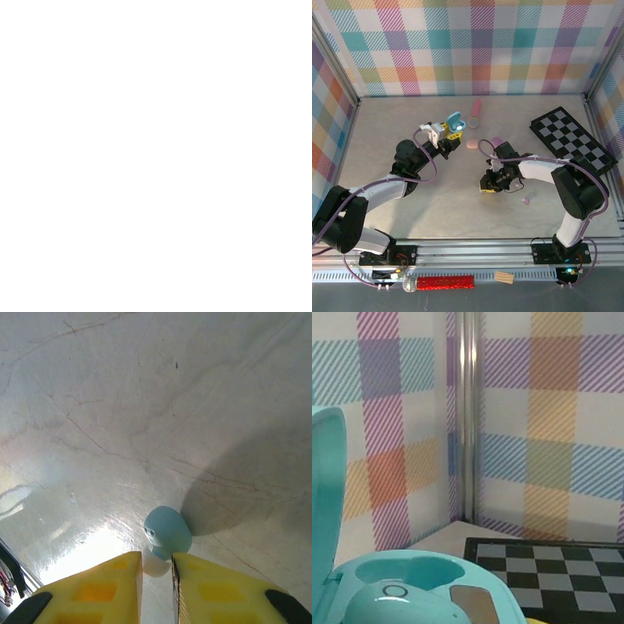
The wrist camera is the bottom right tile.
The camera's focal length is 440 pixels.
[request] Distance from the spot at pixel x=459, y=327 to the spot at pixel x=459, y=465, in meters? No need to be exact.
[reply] 0.26 meters
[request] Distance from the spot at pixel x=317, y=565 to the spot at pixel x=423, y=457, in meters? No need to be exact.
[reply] 0.71 meters
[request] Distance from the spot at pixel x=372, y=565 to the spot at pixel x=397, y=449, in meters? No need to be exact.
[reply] 0.64 meters
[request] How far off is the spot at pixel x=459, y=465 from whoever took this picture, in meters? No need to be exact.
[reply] 0.88 meters
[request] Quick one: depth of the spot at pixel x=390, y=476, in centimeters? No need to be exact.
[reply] 72 centimeters
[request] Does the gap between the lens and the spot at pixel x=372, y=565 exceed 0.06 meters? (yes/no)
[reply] Yes
